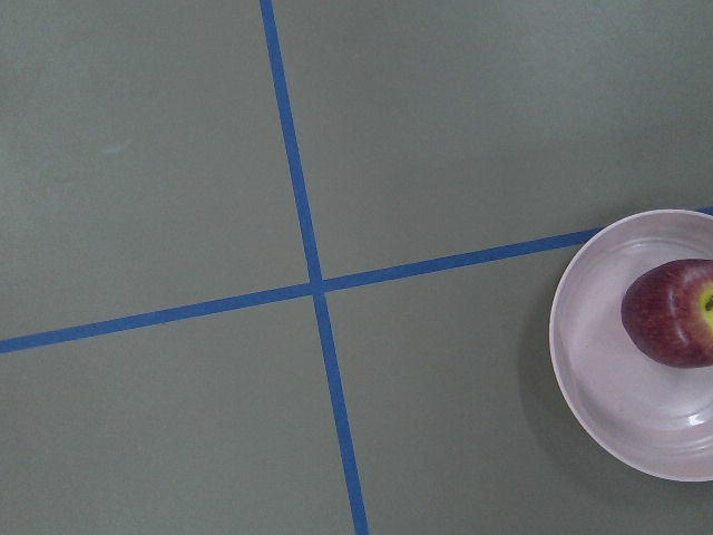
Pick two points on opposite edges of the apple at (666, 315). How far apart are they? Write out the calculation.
Actual size ≈ 7.0 cm
Edges: (666, 263), (666, 365)
Size in the image = 365 - 263 = 102 px
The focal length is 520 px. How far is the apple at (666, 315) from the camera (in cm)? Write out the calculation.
Distance = focal length · actual size / size in the image = 520 · 7.0 / 102 = 35.7 cm
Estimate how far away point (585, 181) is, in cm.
42.3
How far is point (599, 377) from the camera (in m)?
0.398
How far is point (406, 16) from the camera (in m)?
0.439
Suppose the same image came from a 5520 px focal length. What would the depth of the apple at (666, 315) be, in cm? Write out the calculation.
Distance = focal length · actual size / size in the image = 5520 · 7.0 / 102 = 378.8 cm
